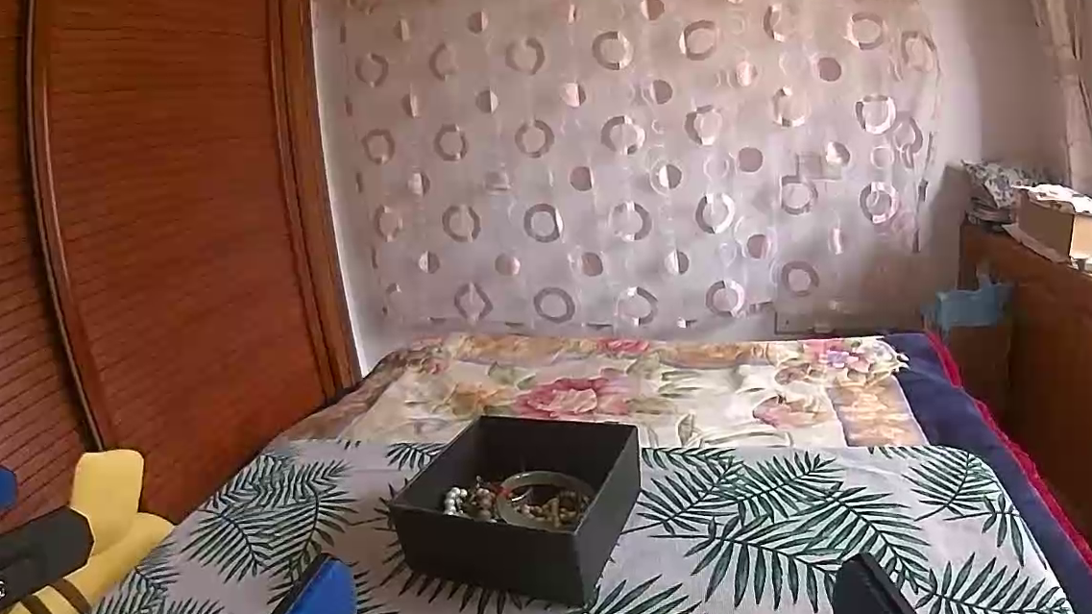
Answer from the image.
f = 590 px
From the image, the width of the box at [455, 548] is estimated at 142 mm.
Out of the floral bedspread at [813, 392] and the yellow plush toy, closest to the camera is the yellow plush toy.
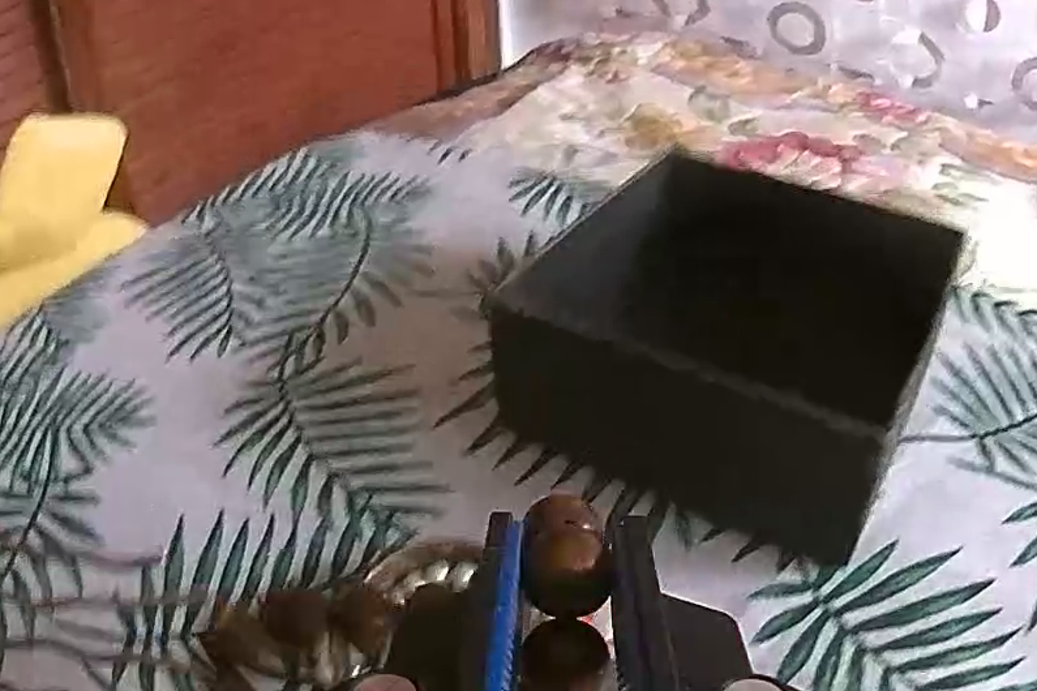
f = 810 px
From the image, the width of the black box is estimated at 141 mm.
